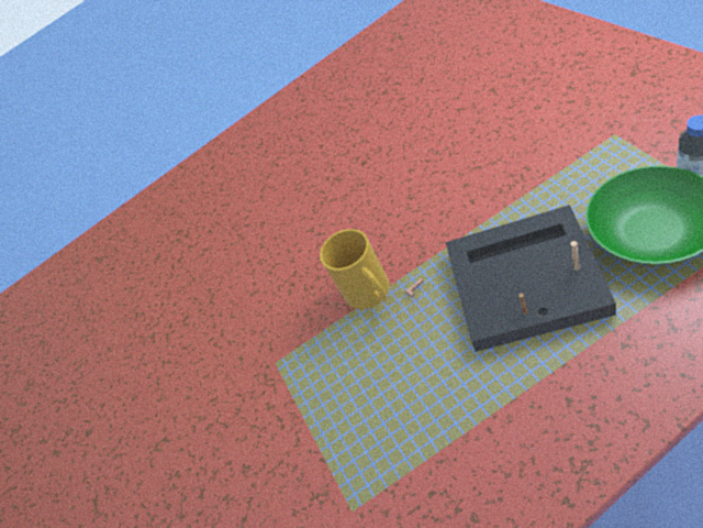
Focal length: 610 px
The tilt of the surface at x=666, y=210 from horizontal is 3°.
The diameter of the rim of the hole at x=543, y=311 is 0.014 m.
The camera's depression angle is 47°.
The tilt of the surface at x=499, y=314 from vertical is 90°.
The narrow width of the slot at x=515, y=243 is 0.025 m.
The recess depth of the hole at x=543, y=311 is 0.007 m.
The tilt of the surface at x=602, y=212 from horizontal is 44°.
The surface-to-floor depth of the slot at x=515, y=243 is 0.020 m.
